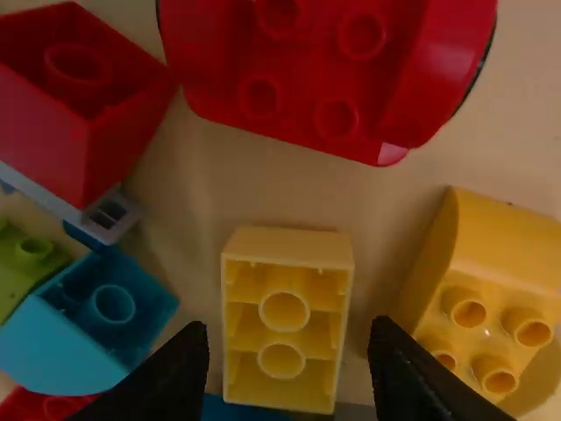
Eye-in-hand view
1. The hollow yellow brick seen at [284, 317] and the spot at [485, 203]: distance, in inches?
2.4 inches
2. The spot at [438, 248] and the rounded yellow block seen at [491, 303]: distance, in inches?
0.7 inches
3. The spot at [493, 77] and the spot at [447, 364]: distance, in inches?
2.9 inches
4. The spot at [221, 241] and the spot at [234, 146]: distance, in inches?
1.2 inches
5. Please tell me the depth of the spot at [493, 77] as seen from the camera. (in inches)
3.3 inches
